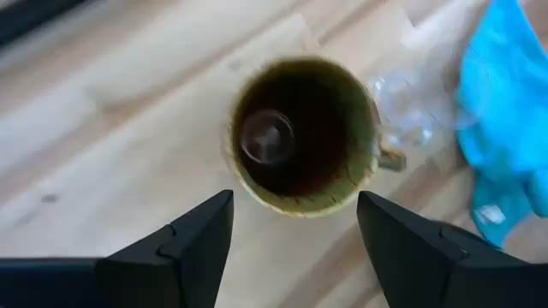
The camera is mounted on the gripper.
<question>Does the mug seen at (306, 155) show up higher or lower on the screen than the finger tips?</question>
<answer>higher</answer>
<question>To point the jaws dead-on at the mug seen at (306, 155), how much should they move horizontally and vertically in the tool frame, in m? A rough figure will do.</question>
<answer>0.02 m right, 0.04 m down</answer>
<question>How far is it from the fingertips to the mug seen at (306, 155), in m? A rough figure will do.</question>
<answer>0.17 m</answer>
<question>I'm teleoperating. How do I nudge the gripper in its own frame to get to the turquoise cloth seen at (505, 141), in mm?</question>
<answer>271 mm right, 43 mm down, 227 mm forward</answer>
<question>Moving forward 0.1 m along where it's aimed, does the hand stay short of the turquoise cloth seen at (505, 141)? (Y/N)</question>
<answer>Y</answer>
